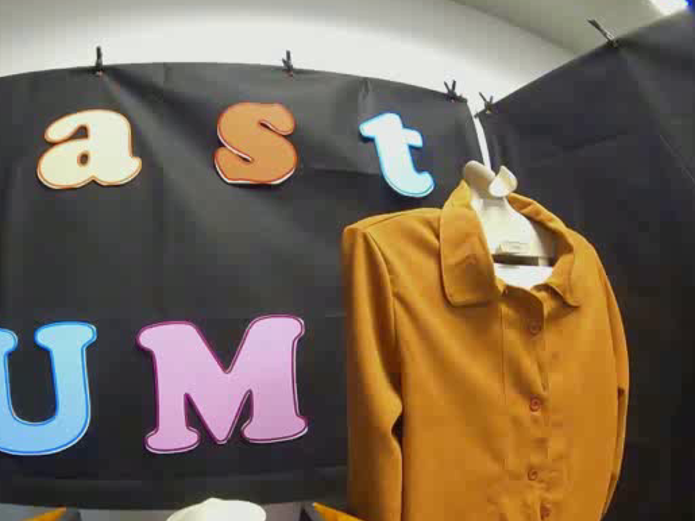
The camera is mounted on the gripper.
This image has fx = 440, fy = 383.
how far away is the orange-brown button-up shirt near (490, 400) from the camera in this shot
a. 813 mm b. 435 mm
b. 435 mm
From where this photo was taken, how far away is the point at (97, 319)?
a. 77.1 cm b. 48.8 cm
a. 77.1 cm
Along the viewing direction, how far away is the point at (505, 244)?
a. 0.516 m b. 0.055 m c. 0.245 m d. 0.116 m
a. 0.516 m
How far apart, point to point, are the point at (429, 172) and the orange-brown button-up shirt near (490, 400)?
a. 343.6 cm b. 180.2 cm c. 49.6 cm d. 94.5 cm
d. 94.5 cm
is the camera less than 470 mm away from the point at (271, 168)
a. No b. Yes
a. No
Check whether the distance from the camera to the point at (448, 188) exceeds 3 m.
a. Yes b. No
b. No
